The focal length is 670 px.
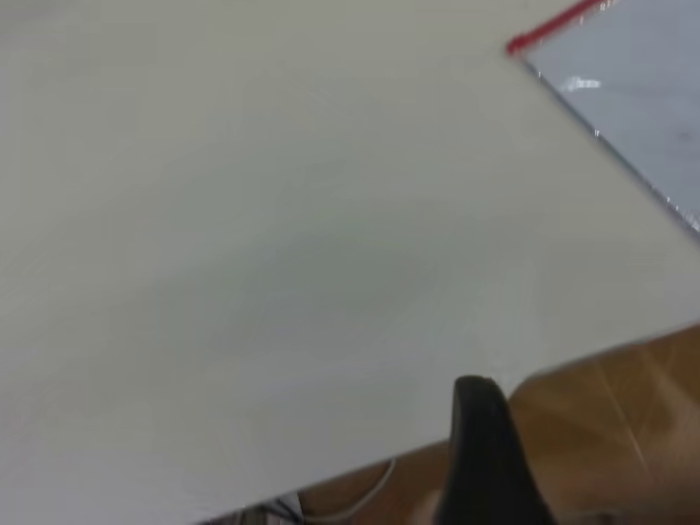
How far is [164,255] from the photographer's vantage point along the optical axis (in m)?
0.526

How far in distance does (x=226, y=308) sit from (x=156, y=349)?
0.191 feet

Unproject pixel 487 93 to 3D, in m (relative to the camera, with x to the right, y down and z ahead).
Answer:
(0.108, -0.148, 0.561)

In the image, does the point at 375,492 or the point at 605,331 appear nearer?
the point at 605,331

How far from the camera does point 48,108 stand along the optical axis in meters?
0.586

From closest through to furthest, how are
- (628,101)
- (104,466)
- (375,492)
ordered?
(104,466) < (628,101) < (375,492)

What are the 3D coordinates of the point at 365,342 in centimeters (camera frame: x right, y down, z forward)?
(0.6, 5.3, 48.9)

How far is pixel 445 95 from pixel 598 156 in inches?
5.24

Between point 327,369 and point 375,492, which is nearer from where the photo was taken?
point 327,369

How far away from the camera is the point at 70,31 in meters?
0.616

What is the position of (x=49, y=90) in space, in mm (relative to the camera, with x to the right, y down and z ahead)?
(-269, -158, 593)

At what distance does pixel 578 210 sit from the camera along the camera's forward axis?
0.517 metres

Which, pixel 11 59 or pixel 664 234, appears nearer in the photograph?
pixel 664 234

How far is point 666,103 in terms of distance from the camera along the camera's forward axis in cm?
54.6

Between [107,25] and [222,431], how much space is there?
38.9 centimetres

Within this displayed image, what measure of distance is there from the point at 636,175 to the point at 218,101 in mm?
347

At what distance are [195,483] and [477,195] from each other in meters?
0.298

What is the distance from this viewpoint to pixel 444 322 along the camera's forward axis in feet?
1.609

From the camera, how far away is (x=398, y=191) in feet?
1.749

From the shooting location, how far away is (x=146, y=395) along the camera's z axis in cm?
48.5

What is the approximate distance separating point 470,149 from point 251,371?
0.812 feet

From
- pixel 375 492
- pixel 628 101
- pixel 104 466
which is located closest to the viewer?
pixel 104 466

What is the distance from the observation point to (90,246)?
53.3 cm
